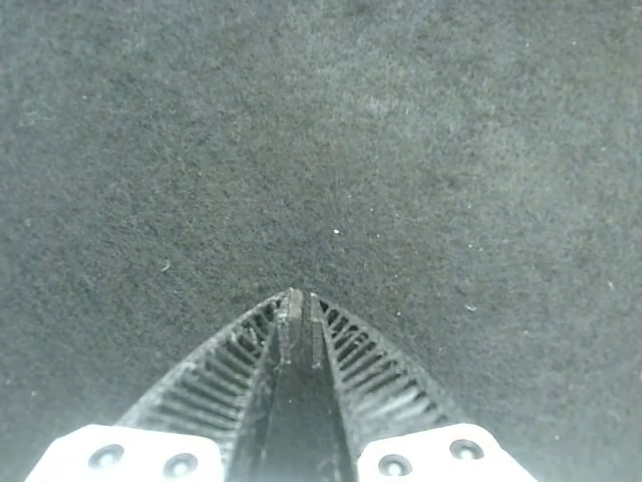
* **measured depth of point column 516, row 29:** 15.8 cm
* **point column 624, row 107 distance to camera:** 15.1 cm
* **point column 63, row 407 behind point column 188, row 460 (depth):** 7.6 cm
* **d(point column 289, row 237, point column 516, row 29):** 10.6 cm
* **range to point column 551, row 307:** 14.3 cm
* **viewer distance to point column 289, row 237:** 15.3 cm
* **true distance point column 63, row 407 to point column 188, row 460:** 10.1 cm
